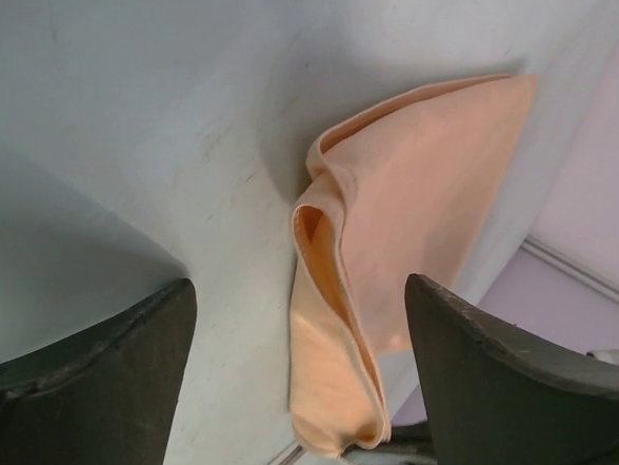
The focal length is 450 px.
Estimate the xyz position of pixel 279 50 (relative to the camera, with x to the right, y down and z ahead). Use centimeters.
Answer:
(-0.8, -5.0, 12.4)

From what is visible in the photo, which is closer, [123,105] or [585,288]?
[123,105]

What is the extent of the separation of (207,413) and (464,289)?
550 millimetres

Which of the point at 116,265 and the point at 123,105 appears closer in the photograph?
the point at 123,105

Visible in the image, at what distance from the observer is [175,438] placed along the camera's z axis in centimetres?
20.8

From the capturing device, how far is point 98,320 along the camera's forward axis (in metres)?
0.127

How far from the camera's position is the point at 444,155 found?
22.9cm

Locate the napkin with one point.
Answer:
(407, 206)

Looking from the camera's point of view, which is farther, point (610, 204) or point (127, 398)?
point (610, 204)

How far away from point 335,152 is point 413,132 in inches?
1.81

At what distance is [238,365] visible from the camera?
21.6 centimetres

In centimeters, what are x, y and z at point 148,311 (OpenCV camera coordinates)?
(-3.7, 1.8, 10.4)

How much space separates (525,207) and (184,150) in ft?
2.290

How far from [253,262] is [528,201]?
0.647 m

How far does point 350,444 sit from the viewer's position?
0.279 m

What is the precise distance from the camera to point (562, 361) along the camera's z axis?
0.078m

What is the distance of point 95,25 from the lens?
0.084m

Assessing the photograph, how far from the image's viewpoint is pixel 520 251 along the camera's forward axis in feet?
3.451
